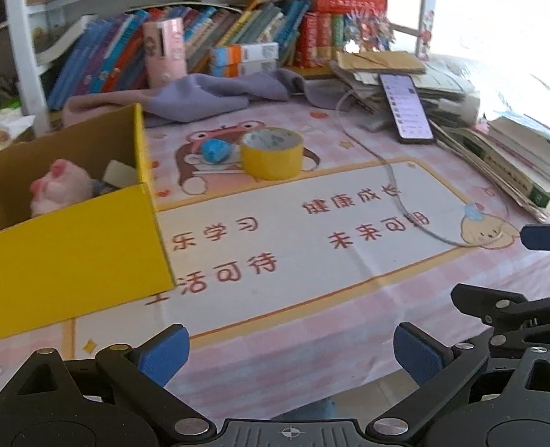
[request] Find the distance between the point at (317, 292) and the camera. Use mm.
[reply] 304
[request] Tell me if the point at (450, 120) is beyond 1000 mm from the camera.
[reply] no
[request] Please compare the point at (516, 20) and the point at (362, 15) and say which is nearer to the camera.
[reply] point at (362, 15)
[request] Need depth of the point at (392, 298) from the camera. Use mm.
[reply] 296
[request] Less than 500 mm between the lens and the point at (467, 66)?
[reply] no
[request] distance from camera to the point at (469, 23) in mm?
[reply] 1017
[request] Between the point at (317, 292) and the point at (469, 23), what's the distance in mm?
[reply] 1340
